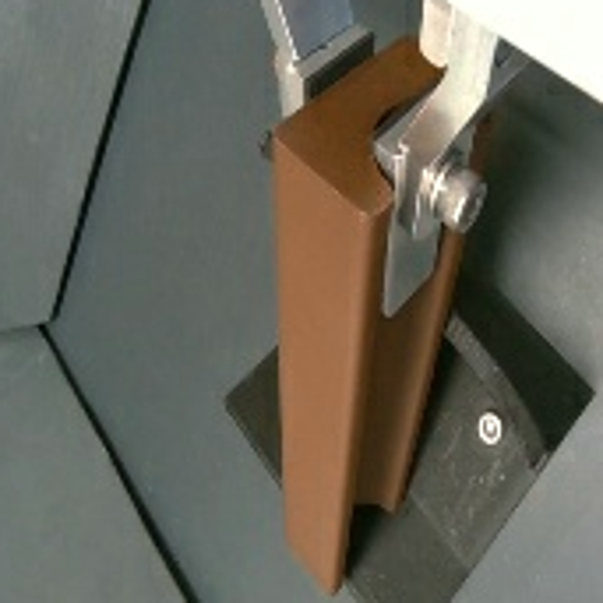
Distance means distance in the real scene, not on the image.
Q1. Kindly provide the distance between pixel (x=125, y=424) and pixel (x=329, y=209).
A1. ~295 mm

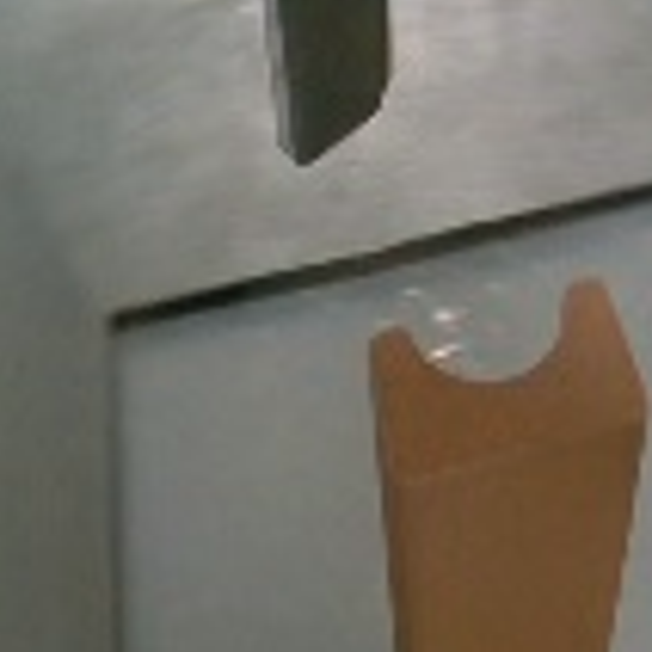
Q2. Kindly provide the distance between pixel (x=64, y=507) and pixel (x=316, y=624).
A2. ~91 mm

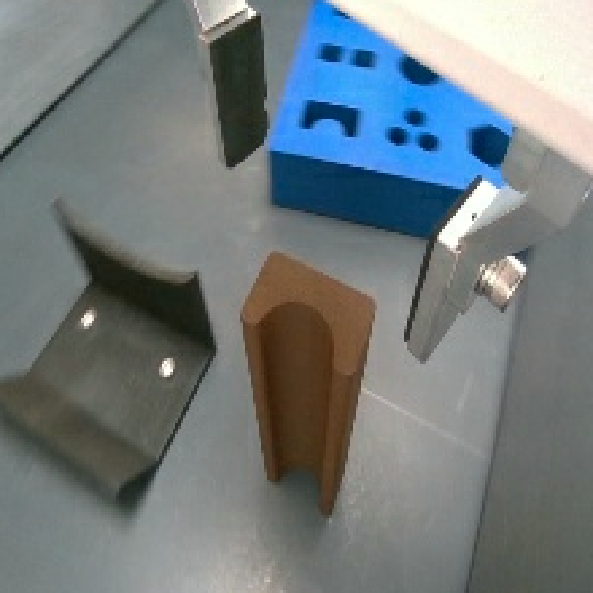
Q3. Kindly provide the distance between pixel (x=25, y=359) and pixel (x=222, y=357).
A3. ~154 mm

